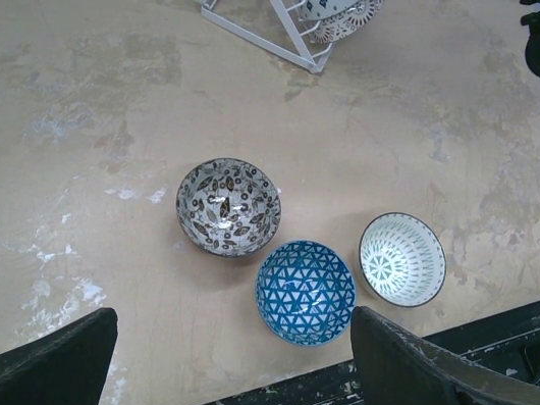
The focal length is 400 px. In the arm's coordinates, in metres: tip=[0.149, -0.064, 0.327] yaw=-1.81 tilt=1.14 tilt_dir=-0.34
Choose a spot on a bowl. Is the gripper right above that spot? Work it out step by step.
Bowl: at (305, 283)
Where the gripper would land: (183, 353)
Gap right in the image ≈ 0.141 m
Gap up in the image ≈ 0.083 m
Image right, in the arm's axes = (cos(yaw), sin(yaw)) = (cos(-1.81), sin(-1.81)) = (-0.237, -0.972)
Image up, in the arm's axes = (-sin(yaw), cos(yaw)) = (0.972, -0.237)
Move = gap right × image right + gap up × image up = 0.141 × (-0.237, -0.972) + 0.083 × (0.972, -0.237) = (0.047, -0.157) m
New position = tip + move = (0.149, -0.064) + (0.047, -0.157) = (0.196, -0.221) m
Distance to move = √(0.047² + (-0.157)²) = 0.164 m
Lined up (within 0.02 m)? 0.164 ≥ 0.02, so no
